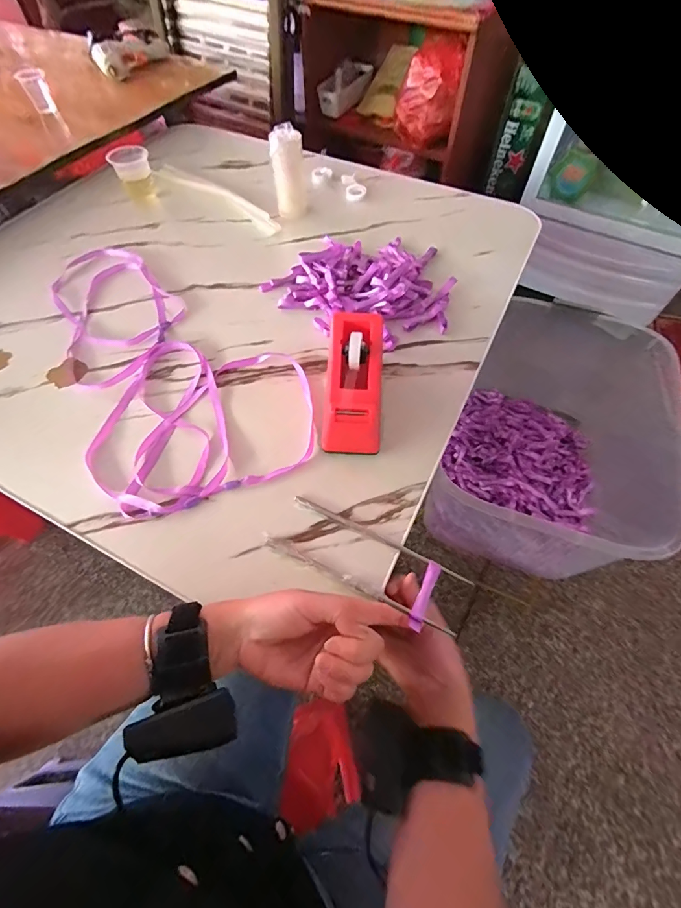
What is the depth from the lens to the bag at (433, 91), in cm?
131.2
